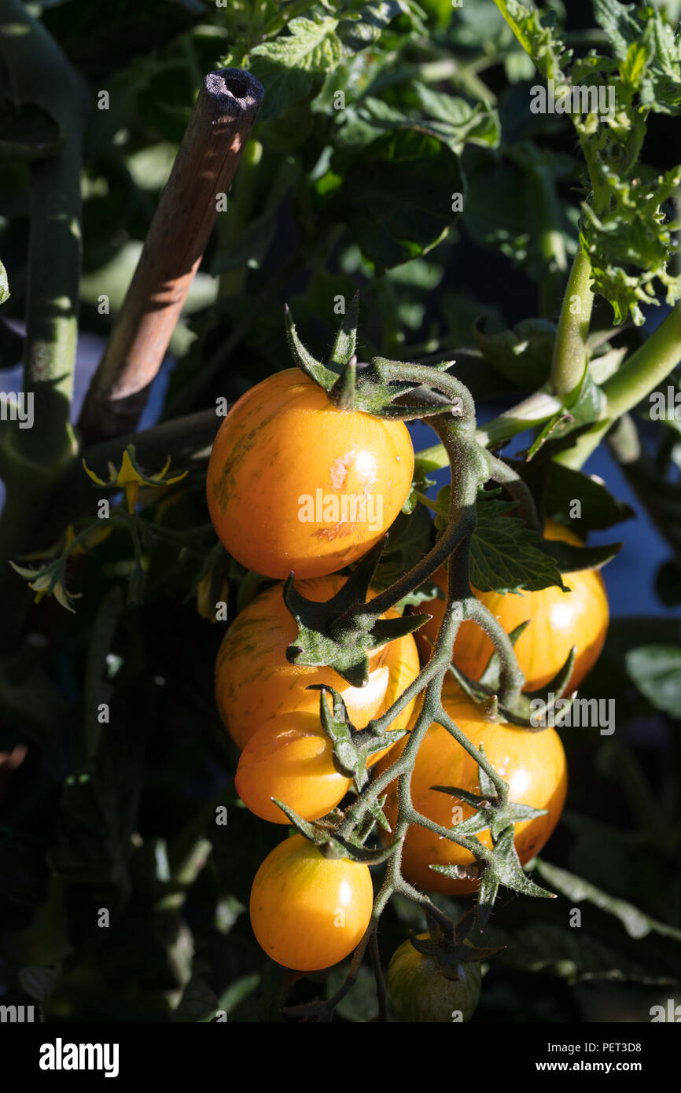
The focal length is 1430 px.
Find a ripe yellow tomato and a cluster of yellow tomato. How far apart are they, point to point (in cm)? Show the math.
Ripe yellow tomato: at (305, 478), depth ~ 26.9 cm
Cluster of yellow tomato: at (281, 702), depth ~ 28.4 cm
Gap in the image plane ~ 4.4 cm
Depth gap = 28.4 - 26.9 = 1.5 cm
Straight-line distance = sqrt(gap in the image plane**2 + depth gap**2) = sqrt(4.4**2 + 1.5**2) = 4.6 cm
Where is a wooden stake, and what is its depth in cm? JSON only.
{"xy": [171, 252], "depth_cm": 32.4}
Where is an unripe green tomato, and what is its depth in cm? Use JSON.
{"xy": [431, 987], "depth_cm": 28.0}
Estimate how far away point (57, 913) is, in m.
0.402
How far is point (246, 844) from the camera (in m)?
0.367
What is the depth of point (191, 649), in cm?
38.0
